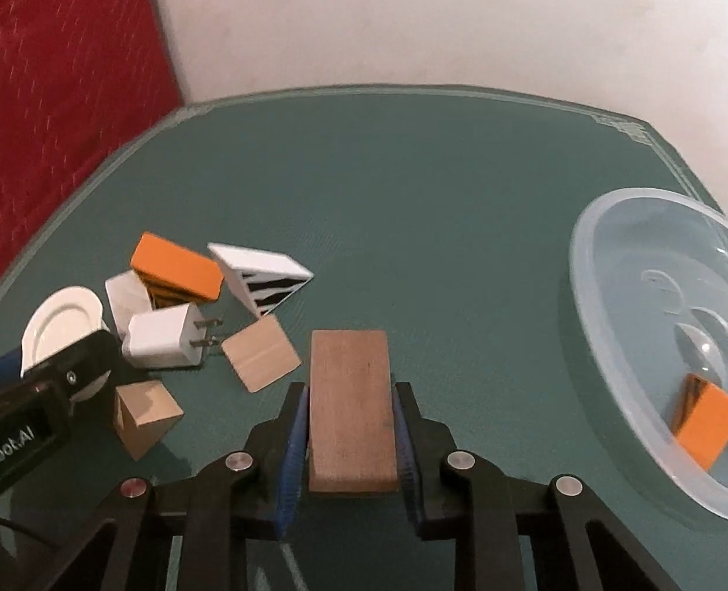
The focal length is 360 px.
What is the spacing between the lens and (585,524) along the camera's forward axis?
1.98 inches

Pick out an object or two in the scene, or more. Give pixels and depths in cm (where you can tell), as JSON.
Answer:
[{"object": "table", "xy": [410, 192], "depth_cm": 25.4}, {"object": "small plate", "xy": [58, 323], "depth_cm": 13.6}, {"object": "wedge", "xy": [175, 268], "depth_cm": 19.1}, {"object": "charger", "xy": [164, 340], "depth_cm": 15.7}, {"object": "striped block", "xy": [264, 279], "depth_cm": 17.6}, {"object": "clear bowl", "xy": [614, 261]}]

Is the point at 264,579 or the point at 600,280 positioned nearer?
the point at 264,579

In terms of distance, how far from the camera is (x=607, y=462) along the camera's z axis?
118mm

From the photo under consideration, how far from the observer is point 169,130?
1.423 ft

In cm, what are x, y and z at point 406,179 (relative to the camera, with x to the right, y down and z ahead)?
(3.2, -8.9, 26.5)

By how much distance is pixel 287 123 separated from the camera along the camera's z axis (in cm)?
36.8

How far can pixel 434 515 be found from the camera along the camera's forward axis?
62 millimetres

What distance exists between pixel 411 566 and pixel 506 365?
0.10 metres

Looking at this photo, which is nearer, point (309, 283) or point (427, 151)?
point (309, 283)

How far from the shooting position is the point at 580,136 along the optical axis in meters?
0.31

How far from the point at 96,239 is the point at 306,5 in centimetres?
42.7

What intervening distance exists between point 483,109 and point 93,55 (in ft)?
1.76

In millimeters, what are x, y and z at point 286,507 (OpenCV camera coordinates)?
(-17, 47, 69)

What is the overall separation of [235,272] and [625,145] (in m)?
0.41

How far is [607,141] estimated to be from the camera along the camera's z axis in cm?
30.3

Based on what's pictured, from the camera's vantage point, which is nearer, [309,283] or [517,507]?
[517,507]

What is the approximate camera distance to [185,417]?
15.2 cm
